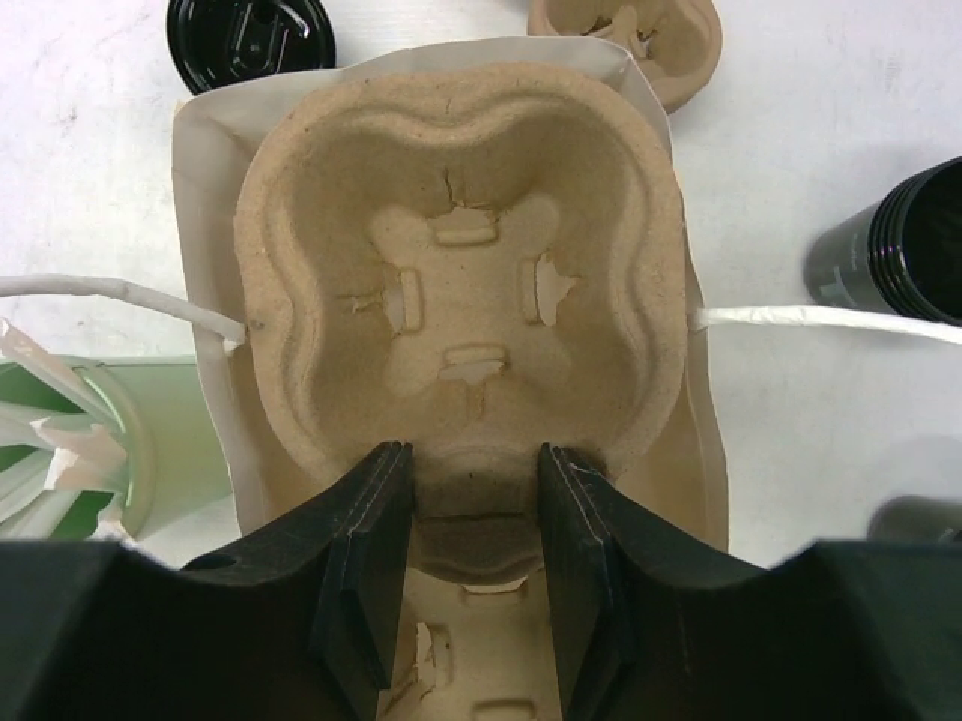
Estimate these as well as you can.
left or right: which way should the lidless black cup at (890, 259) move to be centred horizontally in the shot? left
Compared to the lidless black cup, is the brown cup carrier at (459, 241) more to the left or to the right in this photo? left
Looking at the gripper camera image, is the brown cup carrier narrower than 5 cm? No
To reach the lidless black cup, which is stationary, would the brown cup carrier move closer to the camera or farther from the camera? farther
